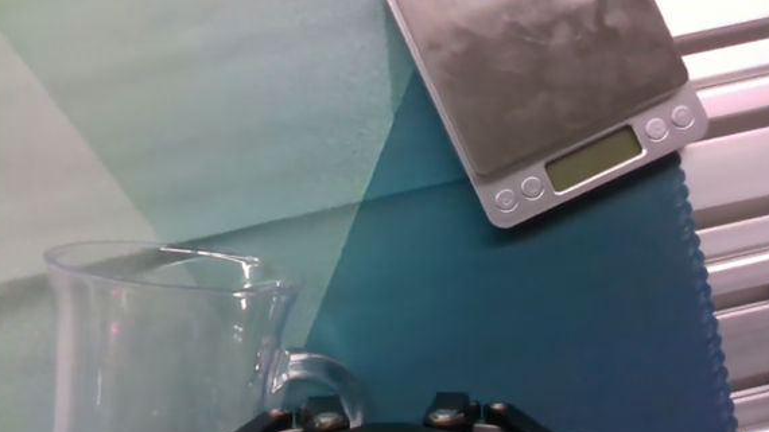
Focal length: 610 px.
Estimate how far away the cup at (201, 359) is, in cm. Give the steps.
True span: about 11.5 cm
Opposite edges: (59, 363), (320, 356)
Span in pixels = sqrt((320 - 59)^2 + (363 - 356)^2) = 261 px
Depth = focal length * true span / span in pixels = 610 * 11.5 / 261 = 26.9 cm
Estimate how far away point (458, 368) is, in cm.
27.5
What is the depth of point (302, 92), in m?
0.272
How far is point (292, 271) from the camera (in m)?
0.273
